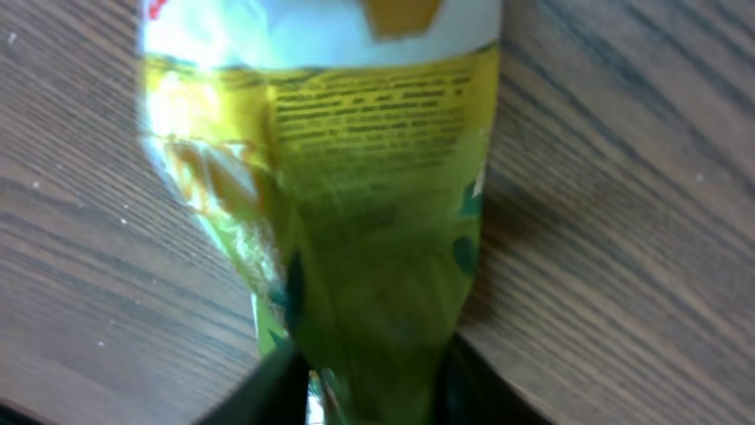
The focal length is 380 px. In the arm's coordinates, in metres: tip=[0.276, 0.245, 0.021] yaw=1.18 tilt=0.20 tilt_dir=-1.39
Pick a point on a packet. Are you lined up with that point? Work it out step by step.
Packet: at (319, 108)
Going straight down, the gripper lands at: (373, 351)
Error right in the image ≈ -0.011 m
Error up in the image ≈ 0.059 m
Image right, in the arm's axes = (cos(yaw), sin(yaw)) = (cos(1.18), sin(1.18)) = (0.381, 0.925)
Image up, in the arm's axes = (-sin(yaw), cos(yaw)) = (-0.925, 0.381)
Move = error right · image right + error up · image up = -0.011 · (0.381, 0.925) + 0.059 · (-0.925, 0.381) = (-0.059, 0.012) m
New position = tip + move = (0.276, 0.245) + (-0.059, 0.012) = (0.217, 0.257) m
Length of the move = √((-0.059)² + 0.012²) = 0.060 m
Lined up (within 0.02 m)? 0.060 ≥ 0.02, so no
